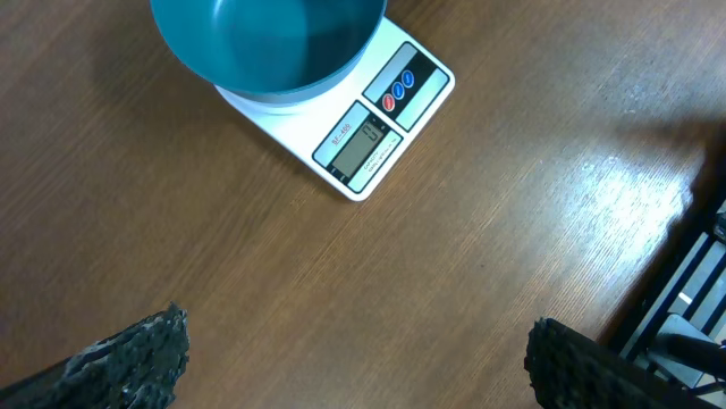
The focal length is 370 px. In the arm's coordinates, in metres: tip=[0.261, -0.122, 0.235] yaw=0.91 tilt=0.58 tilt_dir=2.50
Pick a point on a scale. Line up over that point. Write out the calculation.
Scale: pixel (348, 131)
Spot straight below the gripper: (363, 274)
Gap right in the image ≈ -0.015 m
Gap up in the image ≈ 0.127 m
Image right, in the arm's axes = (cos(yaw), sin(yaw)) = (cos(0.91), sin(0.91)) = (0.614, 0.790)
Image up, in the arm's axes = (-sin(yaw), cos(yaw)) = (-0.790, 0.614)
Move = gap right × image right + gap up × image up = -0.015 × (0.614, 0.790) + 0.127 × (-0.790, 0.614) = (-0.110, 0.066) m
New position = tip + move = (0.261, -0.122) + (-0.110, 0.066) = (0.151, -0.056) m
Distance to move = √((-0.110)² + 0.066²) = 0.128 m
Lined up already (within 0.02 m)? 0.128 ≥ 0.02, so no
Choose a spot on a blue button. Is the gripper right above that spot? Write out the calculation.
Blue button: pixel (406, 75)
Spot straight below the gripper: (363, 274)
Gap right in the image ≈ 0.036 m
Gap up in the image ≈ 0.181 m
Image right, in the arm's axes = (cos(yaw), sin(yaw)) = (cos(0.91), sin(0.91)) = (0.614, 0.790)
Image up, in the arm's axes = (-sin(yaw), cos(yaw)) = (-0.790, 0.614)
Move = gap right × image right + gap up × image up = 0.036 × (0.614, 0.790) + 0.181 × (-0.790, 0.614) = (-0.121, 0.140) m
New position = tip + move = (0.261, -0.122) + (-0.121, 0.140) = (0.140, 0.018) m
Distance to move = √((-0.121)² + 0.140²) = 0.185 m
Lined up (within 0.02 m)? 0.185 ≥ 0.02, so no
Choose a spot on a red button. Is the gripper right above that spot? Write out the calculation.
Red button: pixel (389, 102)
Spot straight below the gripper: (363, 274)
Gap right in the image ≈ 0.022 m
Gap up in the image ≈ 0.155 m
Image right, in the arm's axes = (cos(yaw), sin(yaw)) = (cos(0.91), sin(0.91)) = (0.614, 0.790)
Image up, in the arm's axes = (-sin(yaw), cos(yaw)) = (-0.790, 0.614)
Move = gap right × image right + gap up × image up = 0.022 × (0.614, 0.790) + 0.155 × (-0.790, 0.614) = (-0.109, 0.113) m
New position = tip + move = (0.261, -0.122) + (-0.109, 0.113) = (0.152, -0.009) m
Distance to move = √((-0.109)² + 0.113²) = 0.157 m
Lined up (within 0.02 m)? 0.157 ≥ 0.02, so no
